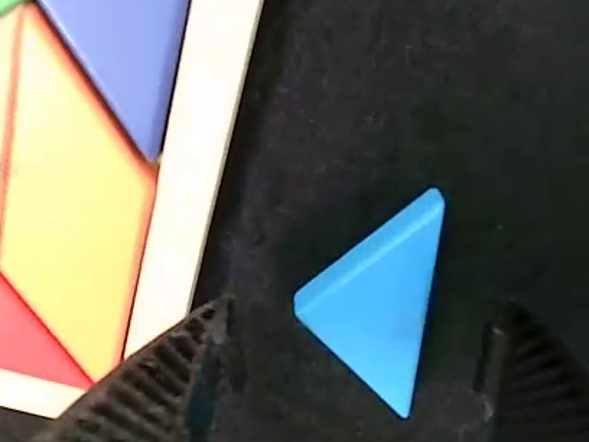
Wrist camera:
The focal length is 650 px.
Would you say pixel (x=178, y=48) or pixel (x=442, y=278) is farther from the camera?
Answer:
Pixel (x=442, y=278) is further away.
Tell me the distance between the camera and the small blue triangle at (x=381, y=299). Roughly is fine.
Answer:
Estimated at 125 mm.
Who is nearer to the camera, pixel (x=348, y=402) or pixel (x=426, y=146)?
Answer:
Going with pixel (x=426, y=146).
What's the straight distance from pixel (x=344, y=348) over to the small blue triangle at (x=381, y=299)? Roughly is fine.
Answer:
Somewhere around 13 mm.
